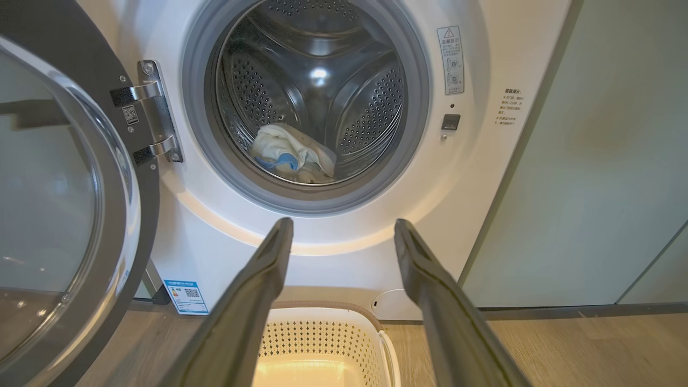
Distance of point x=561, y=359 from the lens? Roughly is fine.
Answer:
56 centimetres.
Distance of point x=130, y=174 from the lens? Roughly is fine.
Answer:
23 centimetres.
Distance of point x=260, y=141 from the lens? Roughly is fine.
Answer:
52 centimetres.
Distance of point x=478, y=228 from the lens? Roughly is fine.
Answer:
45 centimetres.
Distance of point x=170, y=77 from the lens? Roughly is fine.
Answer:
33 centimetres.
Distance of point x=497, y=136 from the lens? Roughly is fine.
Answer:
36 centimetres.
